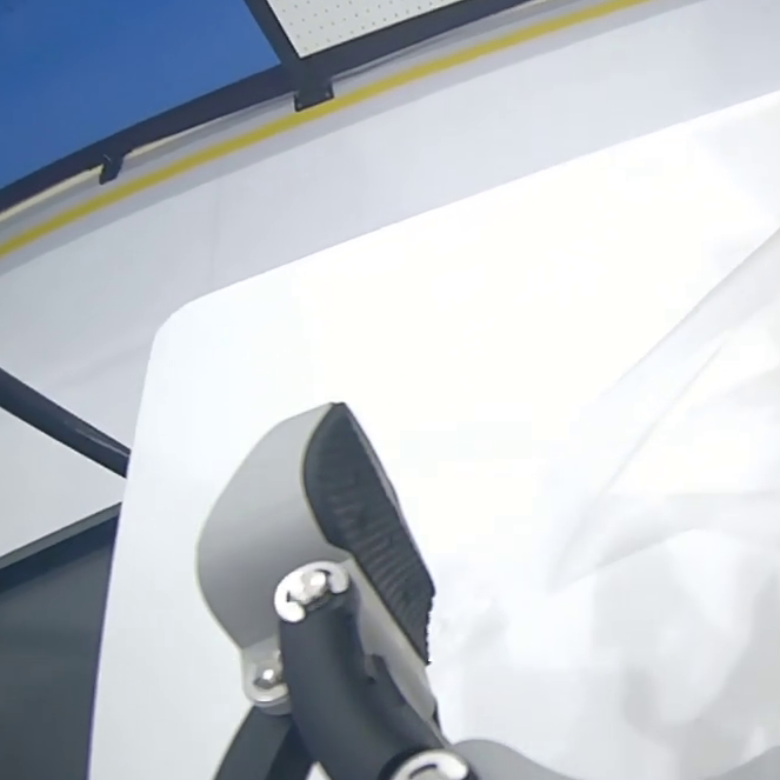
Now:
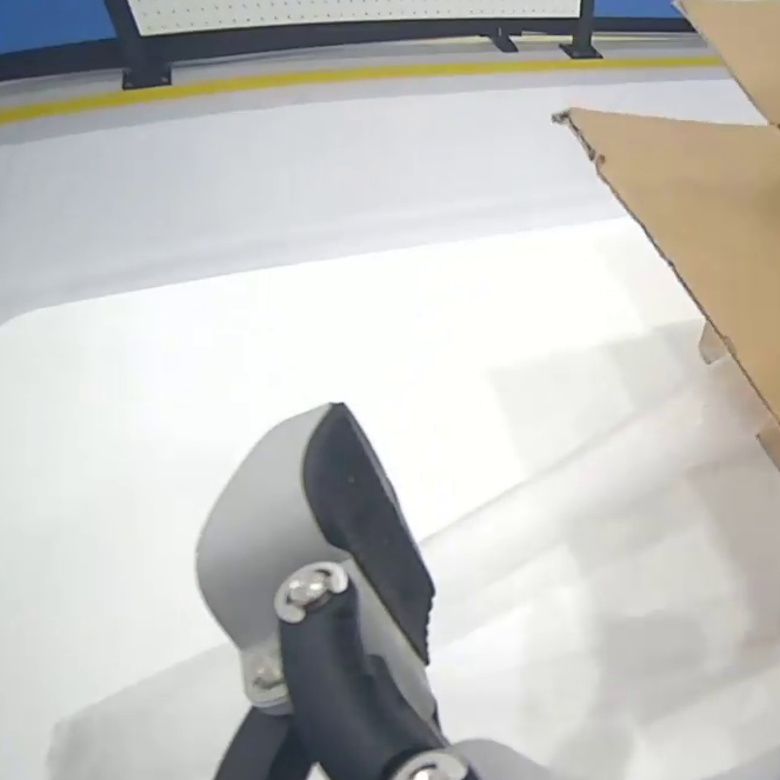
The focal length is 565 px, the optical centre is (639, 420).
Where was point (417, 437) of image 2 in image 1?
[528, 369]
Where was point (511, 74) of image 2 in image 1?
[630, 9]
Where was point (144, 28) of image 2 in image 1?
[301, 50]
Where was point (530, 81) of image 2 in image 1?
[649, 10]
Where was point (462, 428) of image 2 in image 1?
[574, 355]
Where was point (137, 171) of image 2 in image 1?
[316, 181]
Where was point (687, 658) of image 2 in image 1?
out of view
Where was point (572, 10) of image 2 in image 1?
out of view
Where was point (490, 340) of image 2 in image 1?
[599, 259]
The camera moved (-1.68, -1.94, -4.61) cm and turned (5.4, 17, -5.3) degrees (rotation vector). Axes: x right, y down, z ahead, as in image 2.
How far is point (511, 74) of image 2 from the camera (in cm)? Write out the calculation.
In image 1: (630, 9)
Lens distortion: too large to triangulate
Depth by eye ≈ 202.9 cm
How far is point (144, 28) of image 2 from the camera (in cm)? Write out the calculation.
In image 1: (301, 50)
Lens distortion: too large to triangulate
Depth by eye ≈ 155.6 cm
